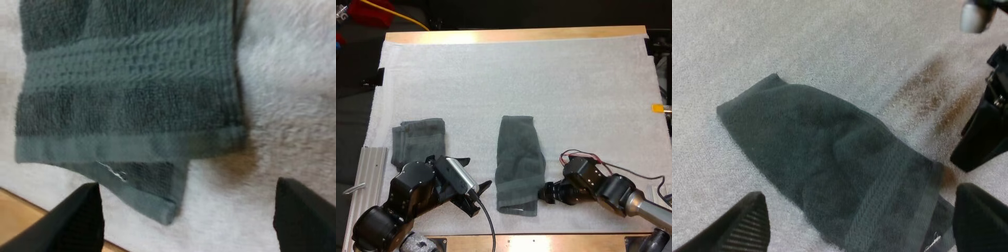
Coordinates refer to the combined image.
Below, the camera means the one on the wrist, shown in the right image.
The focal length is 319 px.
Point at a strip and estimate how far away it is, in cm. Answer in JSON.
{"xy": [829, 168], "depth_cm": 37.2}
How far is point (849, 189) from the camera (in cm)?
36.0
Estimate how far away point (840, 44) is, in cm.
47.4
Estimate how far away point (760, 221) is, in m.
0.09
